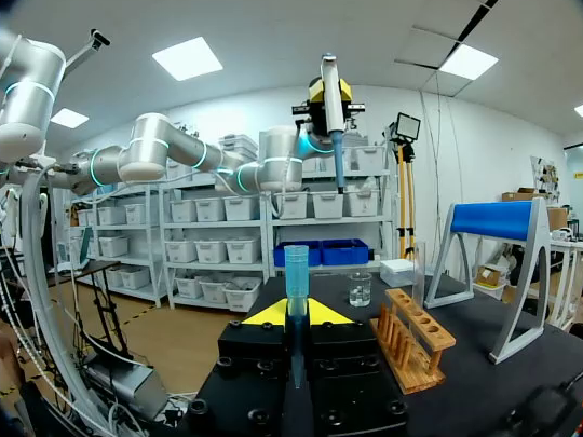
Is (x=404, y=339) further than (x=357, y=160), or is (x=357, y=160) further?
(x=357, y=160)

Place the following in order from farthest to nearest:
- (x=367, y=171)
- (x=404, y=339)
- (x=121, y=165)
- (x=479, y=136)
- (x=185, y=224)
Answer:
(x=479, y=136), (x=185, y=224), (x=367, y=171), (x=121, y=165), (x=404, y=339)

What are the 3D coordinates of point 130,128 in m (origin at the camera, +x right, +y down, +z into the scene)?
(-2.623, -1.440, 2.790)

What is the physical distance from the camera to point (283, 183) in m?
0.559

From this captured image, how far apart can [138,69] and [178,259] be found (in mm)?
2185

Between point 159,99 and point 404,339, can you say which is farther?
point 159,99

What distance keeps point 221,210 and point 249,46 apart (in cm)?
169.3

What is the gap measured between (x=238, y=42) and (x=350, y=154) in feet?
5.149

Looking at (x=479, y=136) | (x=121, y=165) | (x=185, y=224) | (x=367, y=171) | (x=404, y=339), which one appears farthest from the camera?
(x=479, y=136)

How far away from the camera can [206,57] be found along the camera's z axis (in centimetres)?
175.2

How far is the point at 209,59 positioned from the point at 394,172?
214.8cm

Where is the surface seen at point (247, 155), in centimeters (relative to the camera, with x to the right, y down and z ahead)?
(-43.7, -62.2, 218.1)

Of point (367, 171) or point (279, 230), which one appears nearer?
point (367, 171)

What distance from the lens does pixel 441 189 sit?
2.416 meters

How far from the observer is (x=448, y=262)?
2.417 metres

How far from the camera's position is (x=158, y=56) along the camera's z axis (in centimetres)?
152.1

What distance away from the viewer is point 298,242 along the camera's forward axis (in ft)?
8.266

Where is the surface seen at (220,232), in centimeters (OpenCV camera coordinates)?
(-80.1, 15.7, 249.2)

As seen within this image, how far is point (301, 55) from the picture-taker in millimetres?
1939

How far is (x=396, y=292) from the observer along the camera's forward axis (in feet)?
1.387

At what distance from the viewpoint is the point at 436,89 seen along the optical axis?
2.269 m

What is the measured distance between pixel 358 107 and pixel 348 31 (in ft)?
6.279

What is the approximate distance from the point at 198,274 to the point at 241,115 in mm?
1983
